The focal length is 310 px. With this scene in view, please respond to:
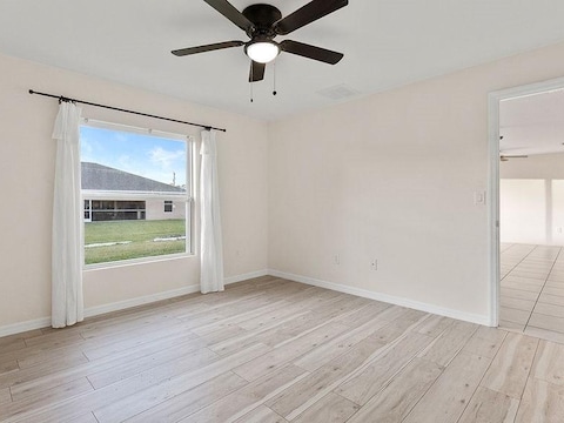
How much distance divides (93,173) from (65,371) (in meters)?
1.98

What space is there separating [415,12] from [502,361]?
101 inches

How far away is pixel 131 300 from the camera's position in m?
3.48

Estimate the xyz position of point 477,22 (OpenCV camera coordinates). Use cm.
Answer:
(142, -137, 229)

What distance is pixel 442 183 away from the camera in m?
3.23

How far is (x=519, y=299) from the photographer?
3681 mm

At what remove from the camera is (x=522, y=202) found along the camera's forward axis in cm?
839

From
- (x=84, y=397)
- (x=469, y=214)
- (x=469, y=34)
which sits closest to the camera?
(x=84, y=397)

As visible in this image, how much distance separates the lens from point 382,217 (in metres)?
3.69

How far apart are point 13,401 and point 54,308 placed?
1212 mm

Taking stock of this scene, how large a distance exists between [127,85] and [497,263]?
4193 mm

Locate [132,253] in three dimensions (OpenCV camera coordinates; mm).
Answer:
(-1768, 492, 3612)

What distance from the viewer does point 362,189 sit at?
3878 mm

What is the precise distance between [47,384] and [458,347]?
9.84 ft

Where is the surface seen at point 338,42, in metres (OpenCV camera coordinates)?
(0.47, -1.39, 2.56)

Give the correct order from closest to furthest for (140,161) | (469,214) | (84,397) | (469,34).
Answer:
1. (84,397)
2. (469,34)
3. (469,214)
4. (140,161)

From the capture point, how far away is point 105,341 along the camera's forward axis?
8.57 feet

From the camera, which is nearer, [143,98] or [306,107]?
[143,98]

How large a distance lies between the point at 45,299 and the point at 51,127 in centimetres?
165

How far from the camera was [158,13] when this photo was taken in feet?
7.02

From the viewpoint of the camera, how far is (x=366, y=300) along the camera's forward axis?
373 centimetres

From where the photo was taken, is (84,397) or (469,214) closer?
(84,397)
